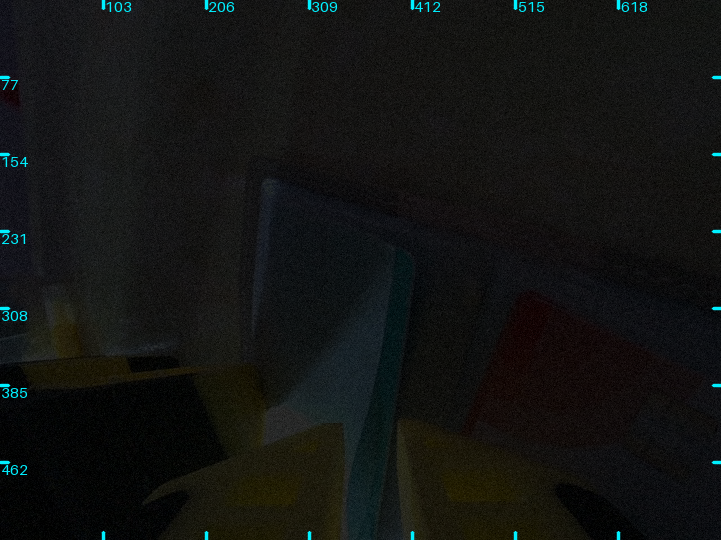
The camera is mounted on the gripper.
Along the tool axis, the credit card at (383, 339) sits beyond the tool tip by 0.6 inches.
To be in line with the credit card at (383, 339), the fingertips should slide 0.1 inches to the right.
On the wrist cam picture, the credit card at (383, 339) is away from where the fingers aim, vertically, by 0.6 inches up.
